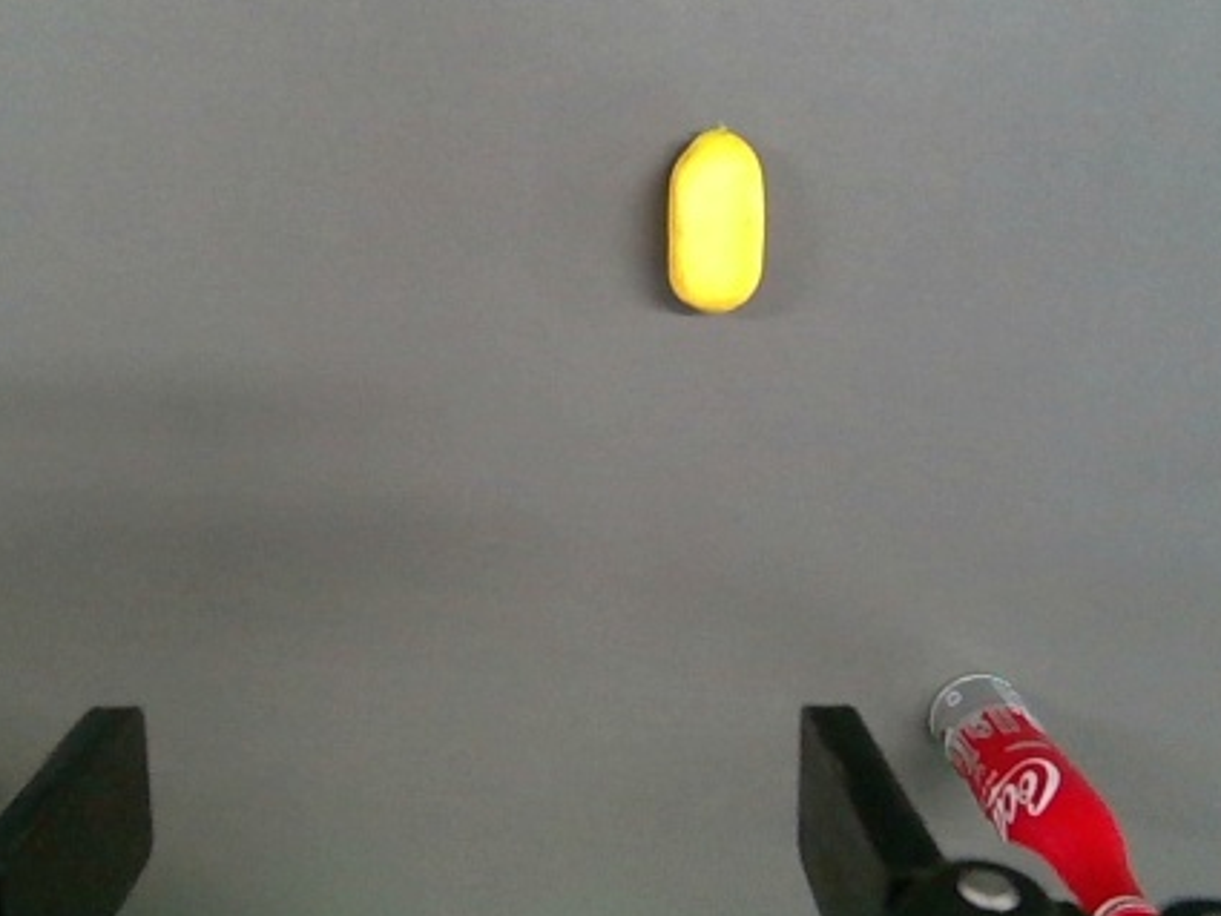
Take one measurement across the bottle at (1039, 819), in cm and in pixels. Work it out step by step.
True span ~ 4.8 cm
Edges: (1013, 842), (1088, 779)
Apparent span = sqrt((1088 - 1013)**2 + (842 - 779)**2) = 98 px
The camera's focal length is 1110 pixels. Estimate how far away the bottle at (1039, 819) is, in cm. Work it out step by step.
Distance = focal length * true span / apparent span = 1110 * 4.8 / 98 = 54.4 cm
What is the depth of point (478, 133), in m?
0.55
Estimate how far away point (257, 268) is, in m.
0.56
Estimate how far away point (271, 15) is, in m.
0.53
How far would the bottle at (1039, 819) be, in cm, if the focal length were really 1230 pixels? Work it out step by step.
Distance = focal length * true span / apparent span = 1230 * 4.8 / 98 = 60.2 cm
